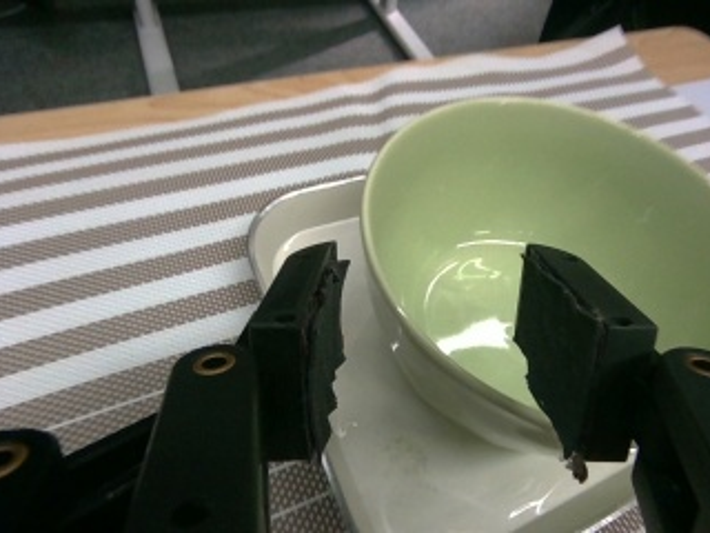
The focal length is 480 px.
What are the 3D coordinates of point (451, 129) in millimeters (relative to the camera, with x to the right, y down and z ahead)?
(33, -46, 162)

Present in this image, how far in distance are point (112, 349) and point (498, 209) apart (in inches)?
5.85

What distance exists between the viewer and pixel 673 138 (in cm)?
28.1

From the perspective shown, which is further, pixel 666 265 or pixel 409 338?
pixel 666 265

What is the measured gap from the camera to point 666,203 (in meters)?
0.160

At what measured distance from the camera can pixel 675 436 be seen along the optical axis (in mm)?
58

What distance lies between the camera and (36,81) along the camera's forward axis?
1.238m

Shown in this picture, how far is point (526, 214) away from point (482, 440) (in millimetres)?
87

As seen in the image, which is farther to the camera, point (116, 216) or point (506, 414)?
point (116, 216)

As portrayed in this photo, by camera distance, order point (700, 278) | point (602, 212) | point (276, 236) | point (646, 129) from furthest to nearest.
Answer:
point (646, 129) > point (276, 236) > point (602, 212) > point (700, 278)

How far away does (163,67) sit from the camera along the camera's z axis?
126.1 cm

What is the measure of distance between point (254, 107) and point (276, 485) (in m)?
0.204

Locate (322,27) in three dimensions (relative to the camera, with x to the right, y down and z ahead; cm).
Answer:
(-9.8, -74.5, 150.9)

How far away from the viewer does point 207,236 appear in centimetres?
20.5

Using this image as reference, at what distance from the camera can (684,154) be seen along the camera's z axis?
0.273 m

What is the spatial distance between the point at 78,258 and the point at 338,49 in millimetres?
1406

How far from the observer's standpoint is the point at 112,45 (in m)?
1.354
